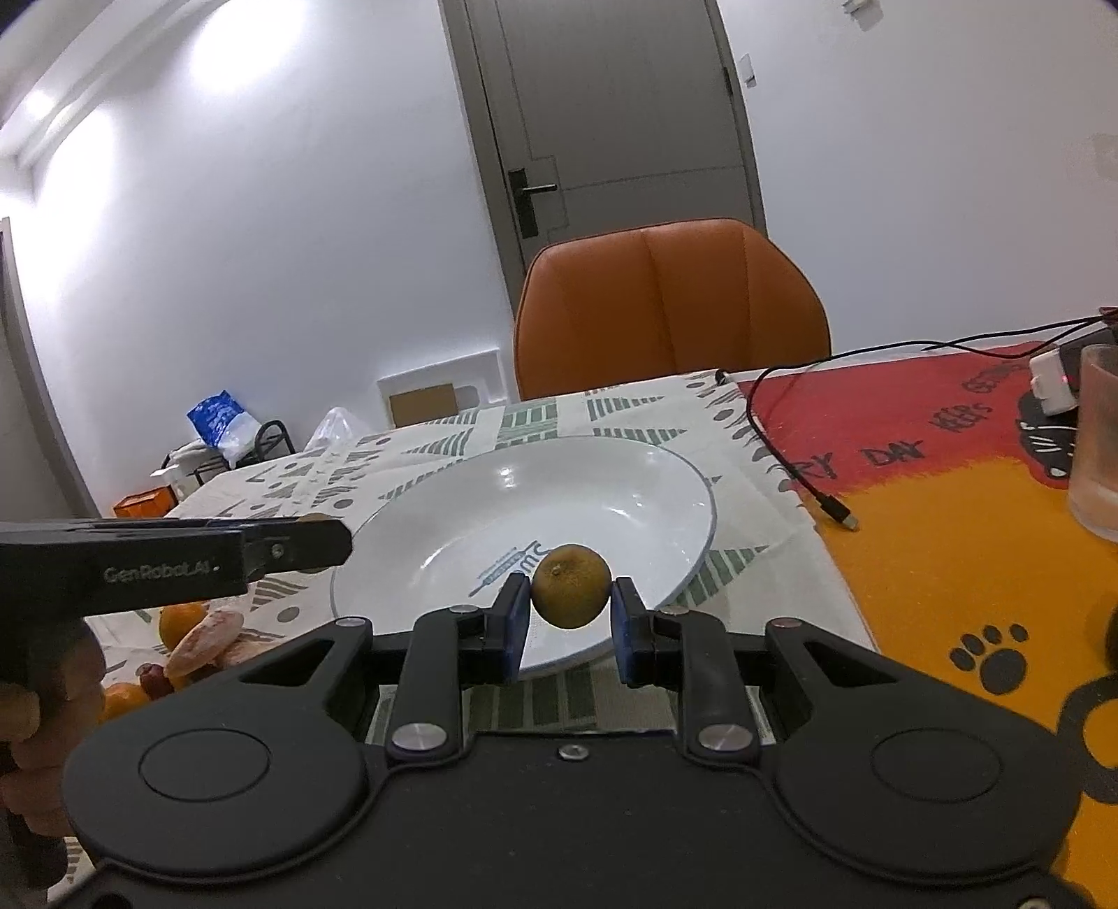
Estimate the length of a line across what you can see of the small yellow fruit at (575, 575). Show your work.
Real size: about 2.2 cm
Endpoints: (554, 625), (587, 548)
Size in pixels = sqrt((587 - 554)^2 + (625 - 548)^2) = 84 px
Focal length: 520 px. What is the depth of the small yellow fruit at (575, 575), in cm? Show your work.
Depth = focal length * real size / size in pixels = 520 * 2.2 / 84 = 13.6 cm
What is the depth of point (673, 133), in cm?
142.0
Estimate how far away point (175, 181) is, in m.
1.38
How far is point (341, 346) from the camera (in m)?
1.73
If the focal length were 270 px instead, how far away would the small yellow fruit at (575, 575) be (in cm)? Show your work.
Depth = focal length * real size / size in pixels = 270 * 2.2 / 84 = 7.1 cm
